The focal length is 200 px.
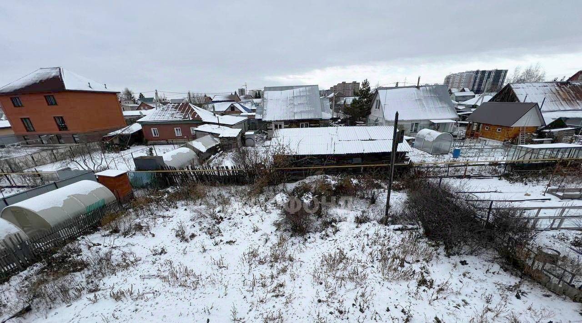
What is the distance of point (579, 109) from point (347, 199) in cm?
3397

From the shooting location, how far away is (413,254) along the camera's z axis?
5.84 metres

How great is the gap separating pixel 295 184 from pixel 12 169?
67.8ft

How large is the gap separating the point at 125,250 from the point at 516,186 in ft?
57.9

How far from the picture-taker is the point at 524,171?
39.0ft

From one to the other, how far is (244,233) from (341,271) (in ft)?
11.1

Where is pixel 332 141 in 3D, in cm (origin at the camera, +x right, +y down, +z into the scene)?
(270, -128, 1308)

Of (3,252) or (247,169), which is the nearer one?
(3,252)

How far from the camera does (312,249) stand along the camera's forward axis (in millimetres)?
6246

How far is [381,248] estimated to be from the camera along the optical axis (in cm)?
607

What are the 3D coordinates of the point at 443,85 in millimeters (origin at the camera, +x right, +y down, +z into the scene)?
(18646, -9281, 24734)

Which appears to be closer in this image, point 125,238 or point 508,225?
point 508,225

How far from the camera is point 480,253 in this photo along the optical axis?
18.9 feet

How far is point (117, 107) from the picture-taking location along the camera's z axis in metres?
28.7

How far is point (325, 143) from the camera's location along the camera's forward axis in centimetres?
1293

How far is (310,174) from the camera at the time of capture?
12.2 metres

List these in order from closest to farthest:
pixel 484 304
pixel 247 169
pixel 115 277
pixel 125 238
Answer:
1. pixel 484 304
2. pixel 115 277
3. pixel 125 238
4. pixel 247 169

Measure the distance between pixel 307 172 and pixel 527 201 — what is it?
981cm

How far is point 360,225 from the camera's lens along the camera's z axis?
23.6 feet

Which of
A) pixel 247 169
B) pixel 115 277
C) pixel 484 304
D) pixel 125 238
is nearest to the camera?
pixel 484 304

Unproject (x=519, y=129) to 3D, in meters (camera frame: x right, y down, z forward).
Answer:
(22.15, -3.11, 19.56)

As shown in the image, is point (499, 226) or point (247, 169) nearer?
point (499, 226)

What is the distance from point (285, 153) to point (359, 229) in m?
6.49
